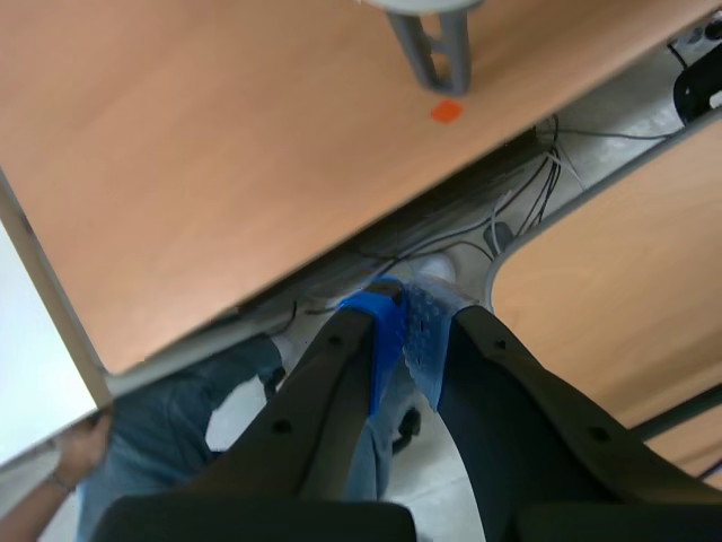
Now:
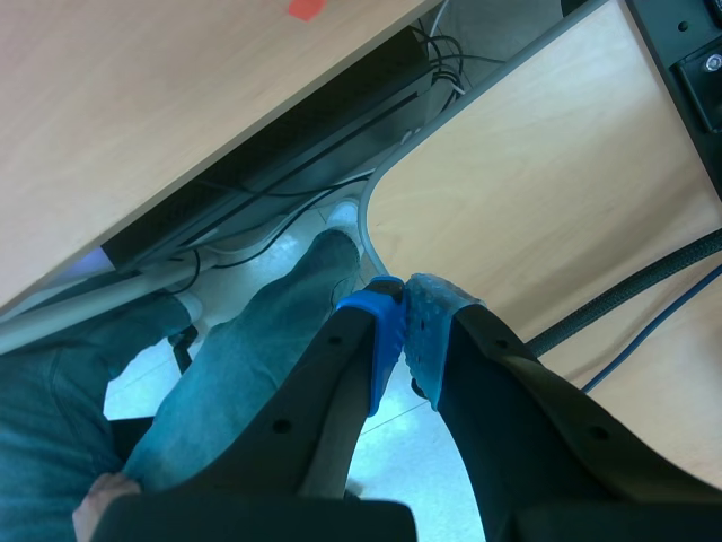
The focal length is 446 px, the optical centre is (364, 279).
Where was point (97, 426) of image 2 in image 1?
[200, 453]
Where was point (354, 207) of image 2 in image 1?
[444, 264]
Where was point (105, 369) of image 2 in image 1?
[209, 401]
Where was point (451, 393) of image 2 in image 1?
on the gripper
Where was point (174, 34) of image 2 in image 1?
[332, 132]
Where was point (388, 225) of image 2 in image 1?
[512, 300]
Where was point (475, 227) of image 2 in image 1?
[595, 307]
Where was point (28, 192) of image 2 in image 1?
[198, 254]
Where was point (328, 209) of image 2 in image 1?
[418, 263]
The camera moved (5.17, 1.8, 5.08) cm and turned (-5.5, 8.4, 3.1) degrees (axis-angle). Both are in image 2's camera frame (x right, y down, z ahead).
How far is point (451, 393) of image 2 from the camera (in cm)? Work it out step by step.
In image 1: it moves with the camera, so can't triangulate
Depth ≈ 10.5 cm
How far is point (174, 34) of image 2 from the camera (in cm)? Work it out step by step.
In image 1: (332, 132)
Lens distortion: small
With the camera's turn undone = (332, 132) rotated by (5.5, -8.4, -3.1) degrees = (253, 83)
Shift in x = 253 - 174 = 79 px
Pixels from centre = 253 - 364 = -111 px
Depth = (focal length * move right - pixels from centre * move ahead) / shift = (446 * 5.17 - (-111) * 5.08) / 79 = (2305.82 - (-563.88)) / 79 = 2869.7 / 79 = 36.3 cm
